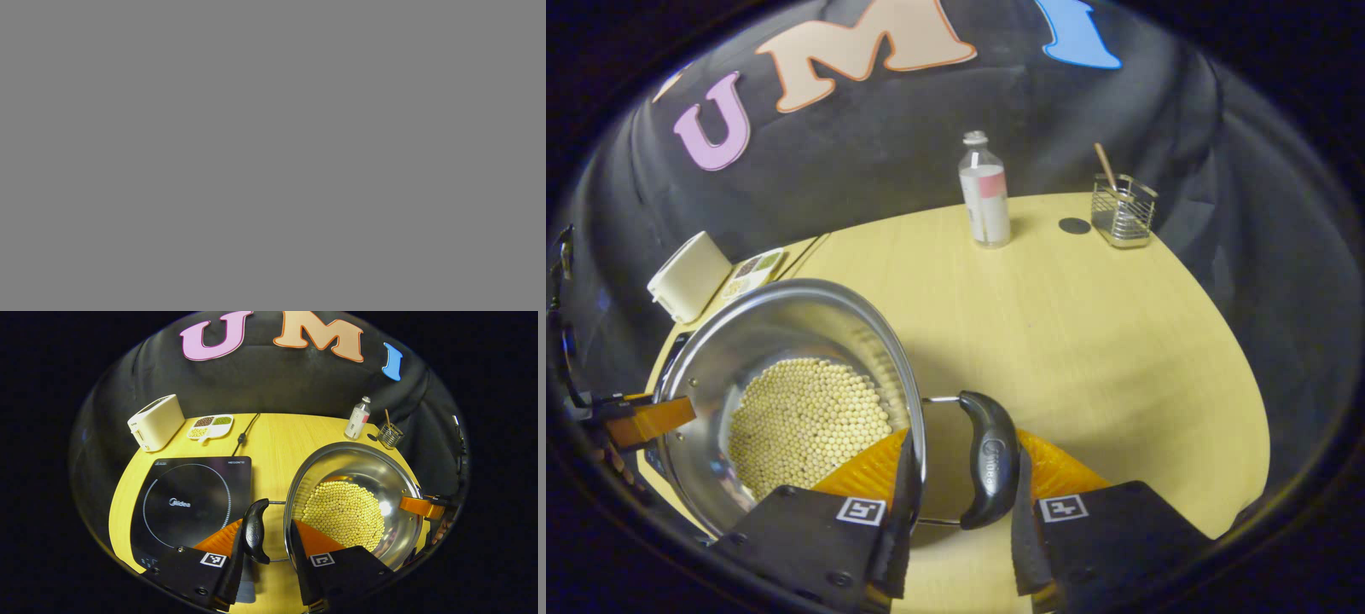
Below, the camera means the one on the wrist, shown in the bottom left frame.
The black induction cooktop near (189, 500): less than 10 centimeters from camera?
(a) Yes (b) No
(b) No
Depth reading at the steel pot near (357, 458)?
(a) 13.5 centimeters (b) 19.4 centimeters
(b) 19.4 centimeters
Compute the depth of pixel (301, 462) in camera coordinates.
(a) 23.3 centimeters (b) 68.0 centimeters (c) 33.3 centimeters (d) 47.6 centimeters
(c) 33.3 centimeters
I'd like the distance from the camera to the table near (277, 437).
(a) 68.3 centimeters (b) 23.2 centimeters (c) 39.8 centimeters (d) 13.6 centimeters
(c) 39.8 centimeters
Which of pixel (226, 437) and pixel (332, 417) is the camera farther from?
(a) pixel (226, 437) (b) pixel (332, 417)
(b) pixel (332, 417)
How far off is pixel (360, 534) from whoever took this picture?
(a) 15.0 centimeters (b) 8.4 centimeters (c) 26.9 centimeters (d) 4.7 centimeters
(a) 15.0 centimeters
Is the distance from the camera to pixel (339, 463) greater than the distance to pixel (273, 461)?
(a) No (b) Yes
(a) No
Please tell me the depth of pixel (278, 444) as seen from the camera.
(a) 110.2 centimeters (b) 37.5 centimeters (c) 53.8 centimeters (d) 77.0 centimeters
(b) 37.5 centimeters
